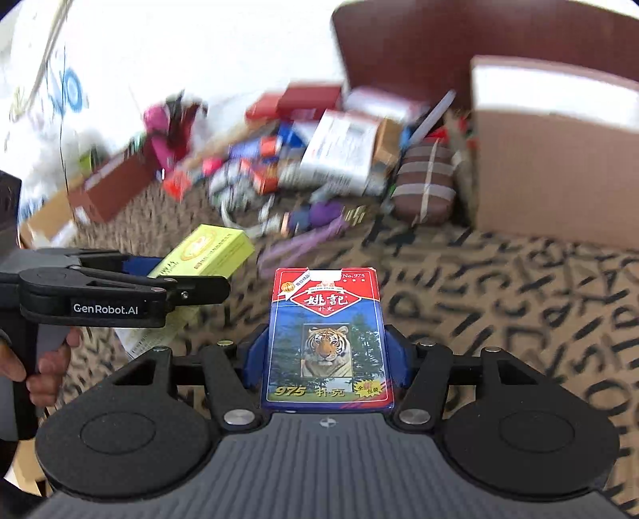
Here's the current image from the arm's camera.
Camera-to-brown striped pouch at [427, 184] range? Measure in centimeters.
26.7 cm
Please estimate how far the tablet box at [208, 250] lies from the brown striped pouch at [427, 184]. Measure in centimeters.
20.4 cm
dist pixel [441, 200] to pixel [458, 46]? Measure in centimeters.
29.0 cm
Please compare the tablet box at [208, 250] and pixel [239, 99] and say which is nearer to the camera.
the tablet box at [208, 250]
Of pixel [354, 157] and pixel [266, 59], which is a longer way from the camera?
pixel [266, 59]
Camera-to-pixel [374, 106] range? Measure in centimeters.
38.6 cm
